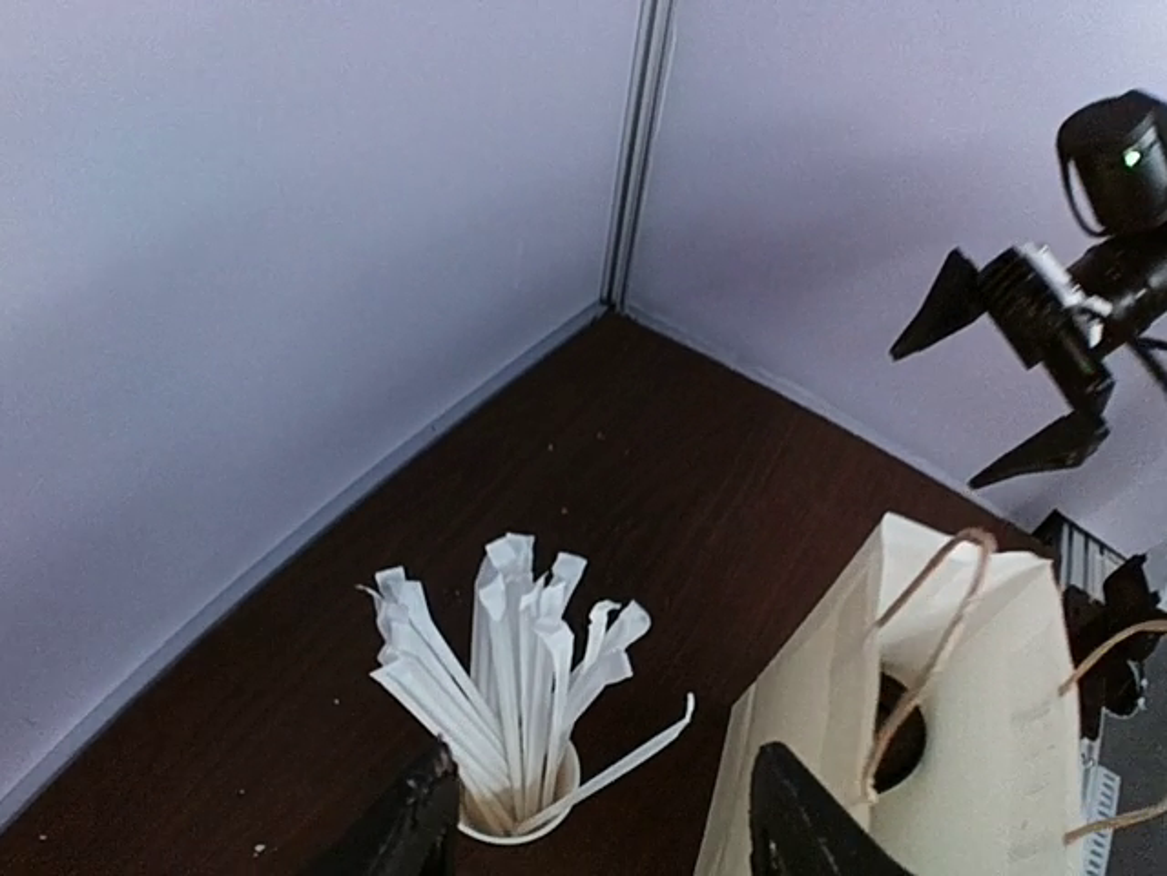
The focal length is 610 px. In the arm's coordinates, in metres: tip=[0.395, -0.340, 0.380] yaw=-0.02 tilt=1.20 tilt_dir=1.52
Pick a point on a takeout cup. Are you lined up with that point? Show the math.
Takeout cup: at (569, 771)
Spot straight below the gripper: below the image
Error right in the image ~ 0.004 m
Error up in the image ~ 0.072 m
Image right, in the arm's axes = (cos(yaw), sin(yaw)) = (cos(-0.02), sin(-0.02)) = (1.000, -0.020)
Image up, in the arm's axes = (-sin(yaw), cos(yaw)) = (0.020, 1.000)
Move = error right * image right + error up * image up = 0.004 * (1.000, -0.020) + 0.072 * (0.020, 1.000) = (0.005, 0.072) m
Target = tip + move = (0.395, -0.340) + (0.005, 0.072) = (0.400, -0.268) m
Length of the move = sqrt(0.005**2 + 0.072**2) = 0.072 m
Lined up (within 0.02 m)? 0.072 >= 0.02, so no
